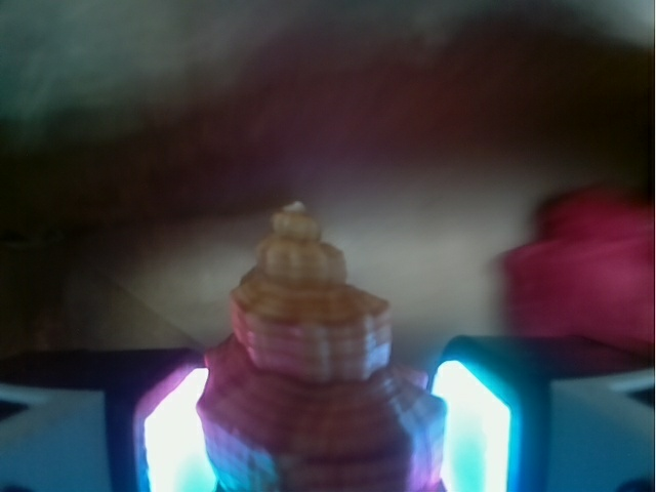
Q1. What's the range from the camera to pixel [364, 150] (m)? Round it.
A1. About 0.13 meters.

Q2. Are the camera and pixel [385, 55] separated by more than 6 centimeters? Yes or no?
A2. Yes.

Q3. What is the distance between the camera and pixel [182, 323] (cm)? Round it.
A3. About 14 centimeters.

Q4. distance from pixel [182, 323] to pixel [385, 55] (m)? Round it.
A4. About 0.13 meters.

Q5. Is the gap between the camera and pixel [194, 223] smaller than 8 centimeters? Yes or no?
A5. No.

